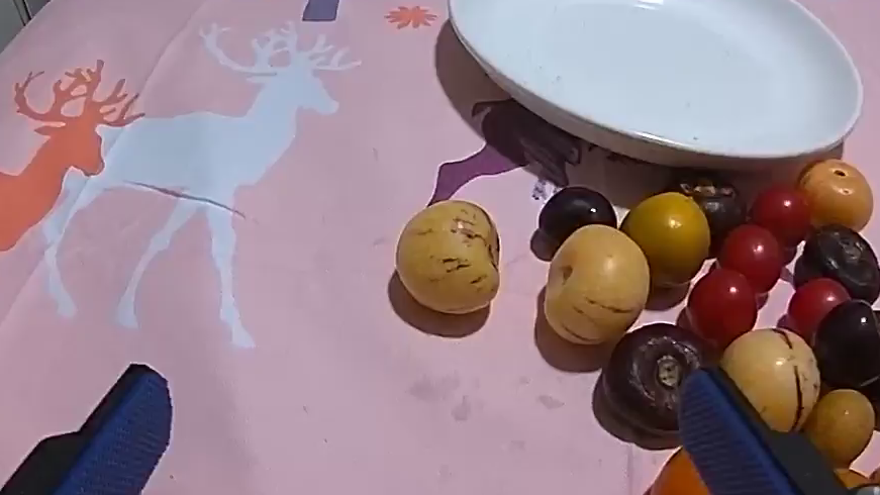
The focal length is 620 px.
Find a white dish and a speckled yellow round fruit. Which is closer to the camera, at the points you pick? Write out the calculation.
White dish: at (665, 55), depth ~ 35.8 cm
Speckled yellow round fruit: at (446, 260), depth ~ 21.5 cm
Depths: 21.5 < 35.8
Closer: speckled yellow round fruit
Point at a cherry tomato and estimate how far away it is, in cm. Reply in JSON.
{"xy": [721, 306], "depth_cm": 20.7}
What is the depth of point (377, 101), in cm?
33.2
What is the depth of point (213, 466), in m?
0.186
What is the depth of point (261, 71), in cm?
35.4
